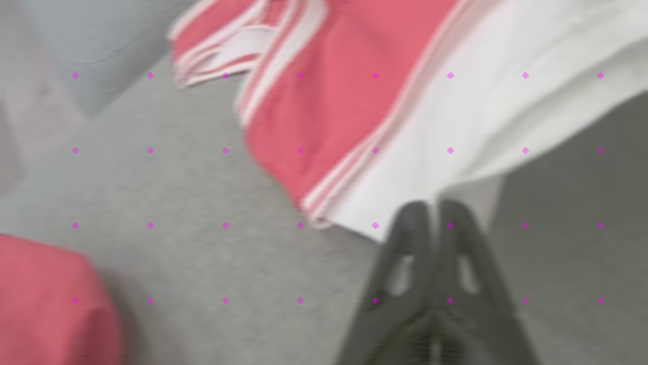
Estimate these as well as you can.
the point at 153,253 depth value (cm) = 27.7
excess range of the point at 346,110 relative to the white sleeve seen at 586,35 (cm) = 10.7
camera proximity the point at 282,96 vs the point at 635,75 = point at 635,75
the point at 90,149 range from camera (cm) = 38.1
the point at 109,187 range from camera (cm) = 33.4
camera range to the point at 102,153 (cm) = 36.6
